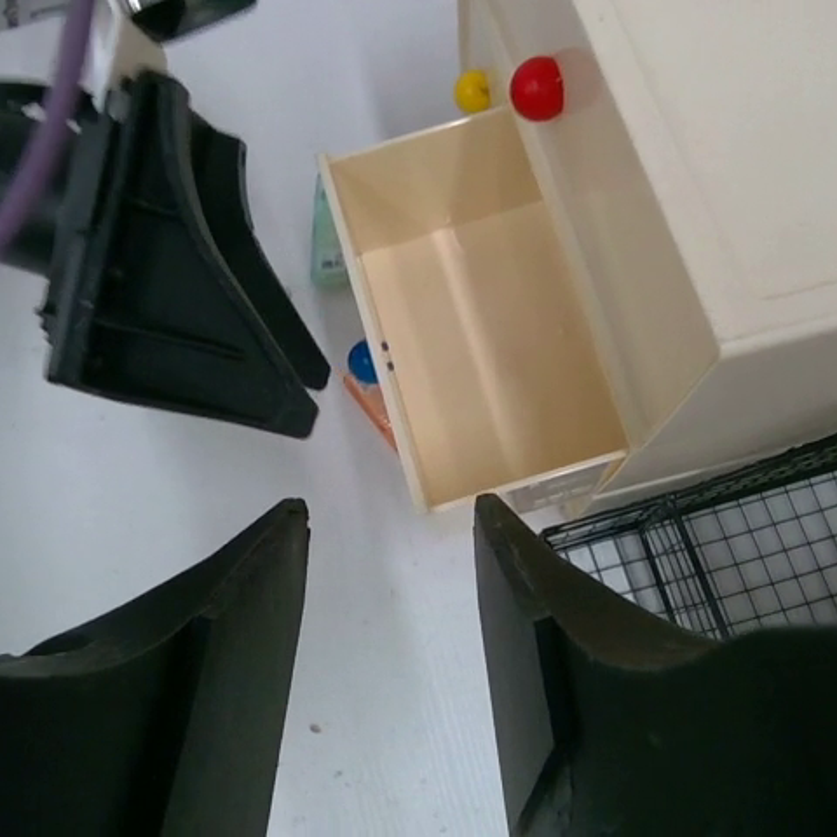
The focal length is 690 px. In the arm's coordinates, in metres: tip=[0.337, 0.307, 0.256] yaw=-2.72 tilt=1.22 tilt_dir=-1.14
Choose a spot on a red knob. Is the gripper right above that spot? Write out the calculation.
Red knob: at (537, 79)
Spot straight below the gripper: (426, 606)
Error right in the picture ≈ 0.044 m
Error up in the picture ≈ 0.136 m
Picture right, in the arm's axes = (cos(yaw), sin(yaw)) = (cos(-2.72), sin(-2.72)) = (-0.912, -0.409)
Picture up, in the arm's axes = (-sin(yaw), cos(yaw)) = (0.409, -0.912)
Move = error right × picture right + error up × picture up = 0.044 × (-0.912, -0.409) + 0.136 × (0.409, -0.912) = (0.015, -0.142) m
Goal = tip + move = (0.337, 0.307) + (0.015, -0.142) = (0.352, 0.165) m
Length of the move = √(0.015² + (-0.142)²) = 0.143 m
Lined up (within 0.02 m)? 0.143 ≥ 0.02, so no
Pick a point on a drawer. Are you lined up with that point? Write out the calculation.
Drawer: at (499, 400)
Spot straight below the gripper: (426, 606)
Error right in the picture ≈ 0.037 m
Error up in the picture ≈ 0.079 m
Picture right, in the arm's axes = (cos(yaw), sin(yaw)) = (cos(-2.72), sin(-2.72)) = (-0.912, -0.409)
Picture up, in the arm's axes = (-sin(yaw), cos(yaw)) = (0.409, -0.912)
Move = error right × picture right + error up × picture up = 0.037 × (-0.912, -0.409) + 0.079 × (0.409, -0.912) = (-0.001, -0.087) m
Goal = tip + move = (0.337, 0.307) + (-0.001, -0.087) = (0.336, 0.220) m
Length of the move = √((-0.001)² + (-0.087)²) = 0.087 m
Lined up (within 0.02 m)? 0.087 ≥ 0.02, so no
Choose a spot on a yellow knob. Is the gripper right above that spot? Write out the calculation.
Yellow knob: at (471, 88)
Spot straight below the gripper: (426, 606)
Error right in the picture ≈ 0.028 m
Error up in the picture ≈ 0.214 m
Picture right, in the arm's axes = (cos(yaw), sin(yaw)) = (cos(-2.72), sin(-2.72)) = (-0.912, -0.409)
Picture up, in the arm's axes = (-sin(yaw), cos(yaw)) = (0.409, -0.912)
Move = error right × picture right + error up × picture up = 0.028 × (-0.912, -0.409) + 0.214 × (0.409, -0.912) = (0.062, -0.207) m
Goal = tip + move = (0.337, 0.307) + (0.062, -0.207) = (0.399, 0.100) m
Length of the move = √(0.062² + (-0.207)²) = 0.216 m
Lined up (within 0.02 m)? 0.216 ≥ 0.02, so no
